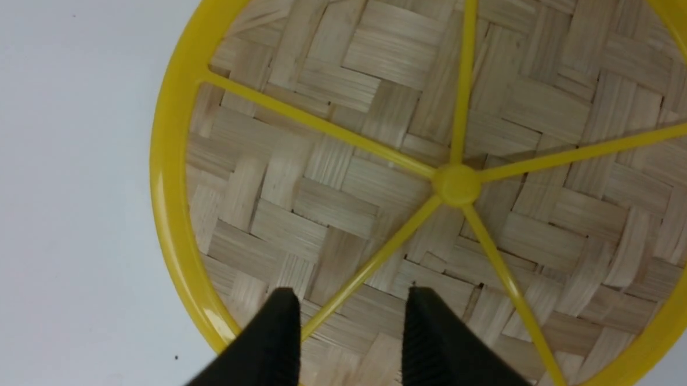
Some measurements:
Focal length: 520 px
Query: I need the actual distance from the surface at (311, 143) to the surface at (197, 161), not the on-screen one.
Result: roughly 44 mm
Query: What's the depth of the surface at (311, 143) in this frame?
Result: roughly 184 mm
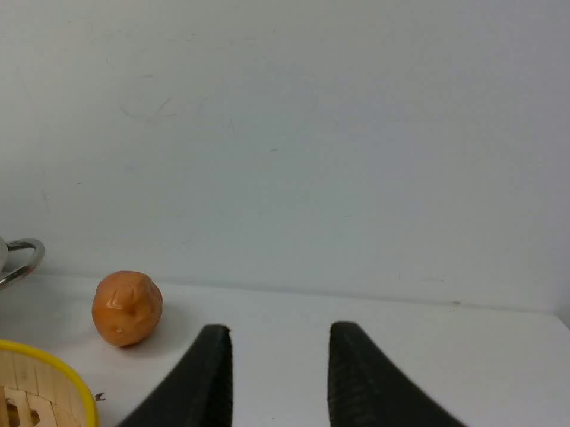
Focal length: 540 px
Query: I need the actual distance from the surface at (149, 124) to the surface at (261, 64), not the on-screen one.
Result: roughly 132 mm
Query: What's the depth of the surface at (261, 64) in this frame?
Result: roughly 520 mm
